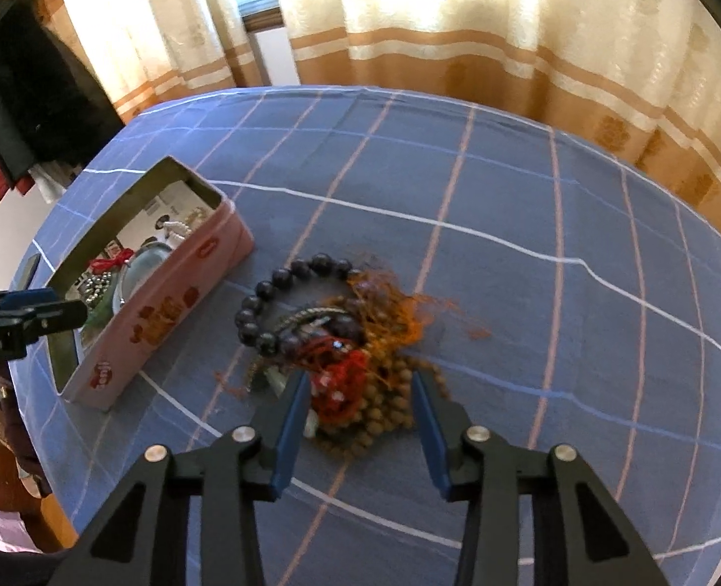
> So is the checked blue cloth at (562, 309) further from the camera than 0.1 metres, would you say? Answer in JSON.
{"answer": true}
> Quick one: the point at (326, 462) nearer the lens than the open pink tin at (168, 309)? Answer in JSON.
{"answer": true}
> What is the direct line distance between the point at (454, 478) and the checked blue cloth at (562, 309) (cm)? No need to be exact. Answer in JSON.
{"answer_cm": 15}
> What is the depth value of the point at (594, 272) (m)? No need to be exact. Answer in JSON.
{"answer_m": 0.17}
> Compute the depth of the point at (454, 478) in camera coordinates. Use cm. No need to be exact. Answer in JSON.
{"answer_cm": 6}
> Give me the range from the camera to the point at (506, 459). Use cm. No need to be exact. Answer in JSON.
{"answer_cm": 6}
